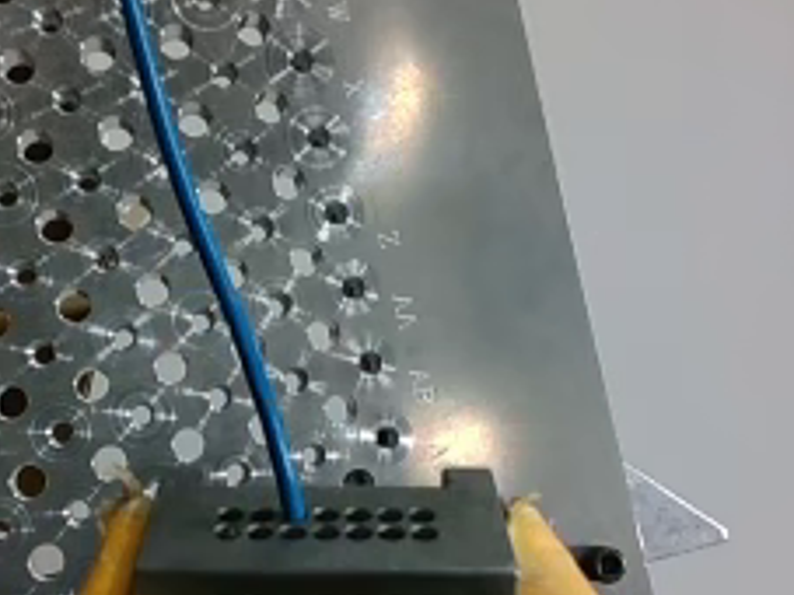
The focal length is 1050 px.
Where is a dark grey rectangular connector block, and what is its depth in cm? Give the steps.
Position in the image: (383, 575)
Opposite edges: (137, 562), (511, 557)
Size in pixels = √((511 - 137)² + (562 - 557)²) = 374 px
Actual size ≈ 3.9 cm
Depth = focal length · actual size / size in pixels = 1050 · 3.9 / 374 = 10.9 cm
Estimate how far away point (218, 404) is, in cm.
26.8
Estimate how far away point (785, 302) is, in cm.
31.3
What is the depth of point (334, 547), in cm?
11.3
